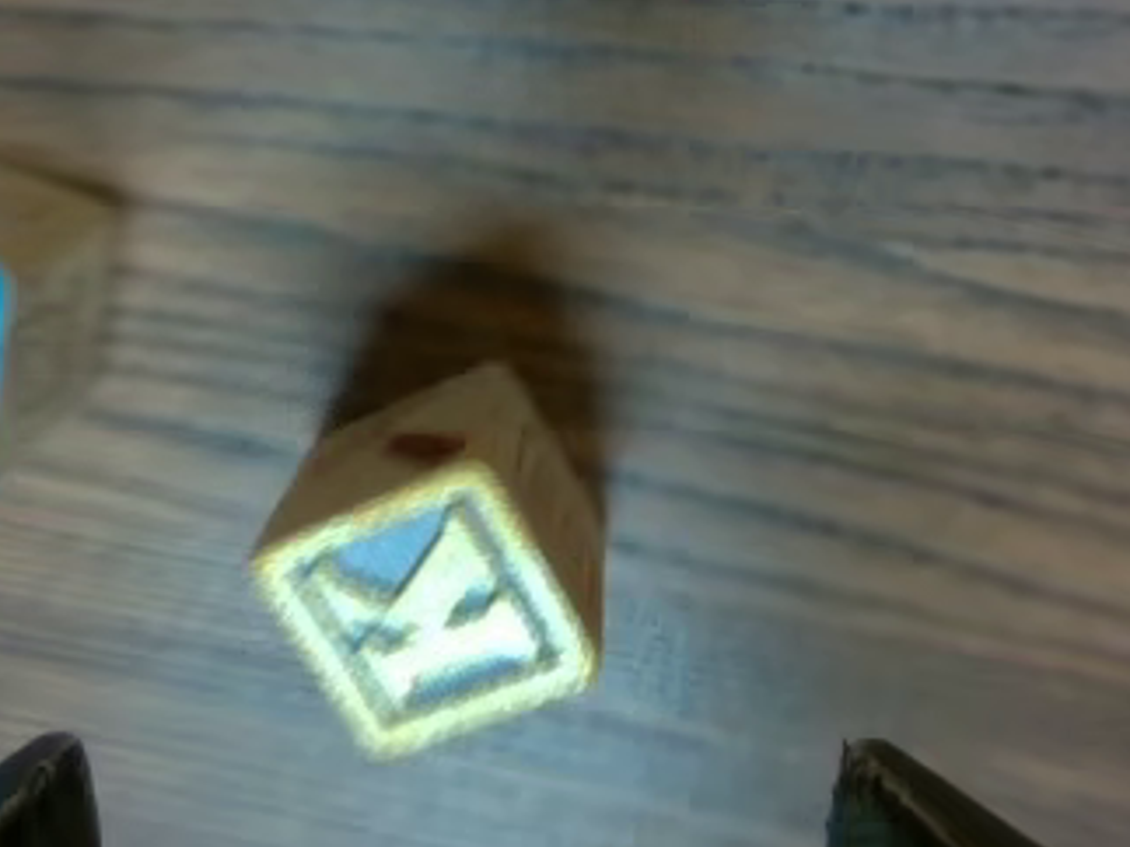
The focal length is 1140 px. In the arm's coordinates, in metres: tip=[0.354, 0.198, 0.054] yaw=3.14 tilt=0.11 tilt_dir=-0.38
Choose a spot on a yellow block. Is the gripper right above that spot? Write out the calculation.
Yellow block: pixel (435, 582)
Spot straight below the gripper: (483, 614)
Error right in the picture ≈ -0.005 m
Error up in the picture ≈ 0.003 m
Picture right, in the arm's axes = (cos(yaw), sin(yaw)) = (cos(3.14), sin(3.14)) = (-1.000, 0.002)
Picture up, in the arm's axes = (-sin(yaw), cos(yaw)) = (-0.002, -1.000)
Move = error right × picture right + error up × picture up = -0.005 × (-1.000, 0.002) + 0.003 × (-0.002, -1.000) = (0.005, -0.003) m
New position = tip + move = (0.354, 0.198) + (0.005, -0.003) = (0.359, 0.195) m
Length of the move = √(0.005² + (-0.003)²) = 0.006 m
Lined up (within 0.02 m)? 0.006 < 0.02, so yes
